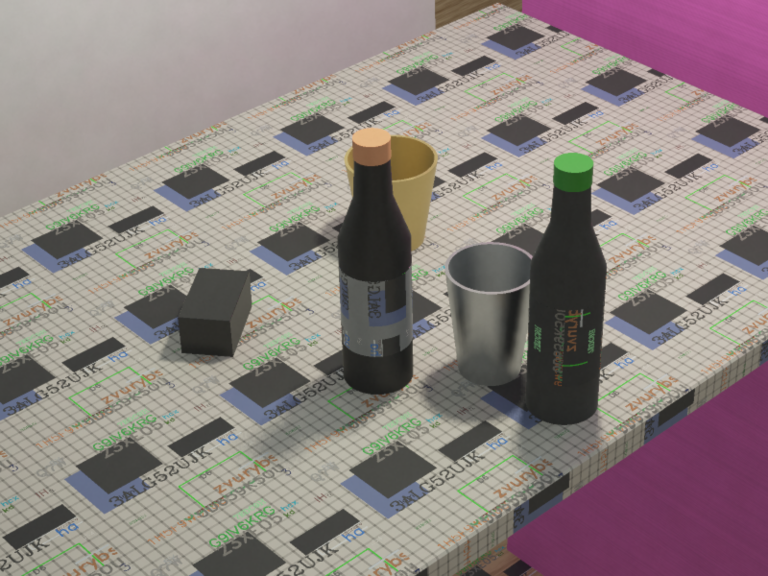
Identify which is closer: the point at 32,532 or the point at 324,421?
the point at 32,532

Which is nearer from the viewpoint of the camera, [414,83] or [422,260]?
[422,260]

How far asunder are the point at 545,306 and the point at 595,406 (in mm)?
118

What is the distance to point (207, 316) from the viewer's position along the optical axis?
1446mm

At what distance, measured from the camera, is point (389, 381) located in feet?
4.62

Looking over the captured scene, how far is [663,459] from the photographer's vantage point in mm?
2238

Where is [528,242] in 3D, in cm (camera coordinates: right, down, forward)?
(13.8, -4.3, 160.1)

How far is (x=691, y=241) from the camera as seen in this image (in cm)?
159.6

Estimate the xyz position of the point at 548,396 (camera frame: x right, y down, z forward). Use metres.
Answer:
(0.134, 0.088, 1.363)

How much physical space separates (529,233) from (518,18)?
1.545 feet

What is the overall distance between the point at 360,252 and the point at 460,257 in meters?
0.11

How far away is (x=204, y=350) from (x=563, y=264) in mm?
347

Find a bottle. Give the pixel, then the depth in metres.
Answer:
(375, 275), 1.345 metres

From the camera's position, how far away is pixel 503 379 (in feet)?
4.65

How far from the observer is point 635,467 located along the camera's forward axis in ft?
7.52

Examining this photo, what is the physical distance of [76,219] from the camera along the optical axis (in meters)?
1.65

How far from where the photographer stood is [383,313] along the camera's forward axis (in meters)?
1.37

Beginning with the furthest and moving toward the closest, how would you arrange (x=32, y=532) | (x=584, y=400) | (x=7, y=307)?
1. (x=7, y=307)
2. (x=584, y=400)
3. (x=32, y=532)
